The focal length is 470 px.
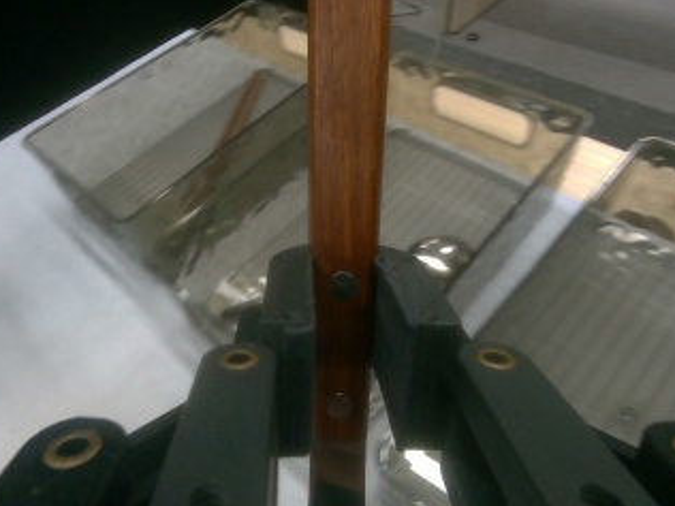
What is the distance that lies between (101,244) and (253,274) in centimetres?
14.1

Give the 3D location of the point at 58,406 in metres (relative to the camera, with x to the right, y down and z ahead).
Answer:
(-0.186, 0.103, 0.295)

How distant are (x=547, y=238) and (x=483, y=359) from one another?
0.307 meters

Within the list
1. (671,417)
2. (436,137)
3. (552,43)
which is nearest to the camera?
(671,417)

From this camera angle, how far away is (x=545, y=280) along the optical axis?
32.8 cm

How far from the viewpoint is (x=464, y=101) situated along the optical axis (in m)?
0.369

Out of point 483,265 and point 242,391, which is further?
point 483,265

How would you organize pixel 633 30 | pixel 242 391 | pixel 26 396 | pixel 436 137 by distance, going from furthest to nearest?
pixel 633 30
pixel 436 137
pixel 26 396
pixel 242 391

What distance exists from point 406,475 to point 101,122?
1.218ft

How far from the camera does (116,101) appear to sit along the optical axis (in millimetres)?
398

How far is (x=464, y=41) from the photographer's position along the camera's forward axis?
66.00 inches

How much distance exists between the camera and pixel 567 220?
0.356 metres

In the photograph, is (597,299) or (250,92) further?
(250,92)

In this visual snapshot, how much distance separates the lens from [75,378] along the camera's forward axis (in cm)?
30.6

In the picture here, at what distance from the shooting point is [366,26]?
0.076 metres

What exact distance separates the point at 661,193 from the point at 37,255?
1.546 ft

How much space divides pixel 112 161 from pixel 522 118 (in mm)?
354

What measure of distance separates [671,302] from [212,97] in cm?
42.9

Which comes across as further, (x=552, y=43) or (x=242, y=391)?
(x=552, y=43)

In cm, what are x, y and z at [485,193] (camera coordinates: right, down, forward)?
(11.7, -4.8, 37.8)

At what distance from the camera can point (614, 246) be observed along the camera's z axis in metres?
0.341

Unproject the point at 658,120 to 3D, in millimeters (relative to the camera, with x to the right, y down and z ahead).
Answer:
(888, -369, 1356)

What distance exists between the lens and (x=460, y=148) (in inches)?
15.91
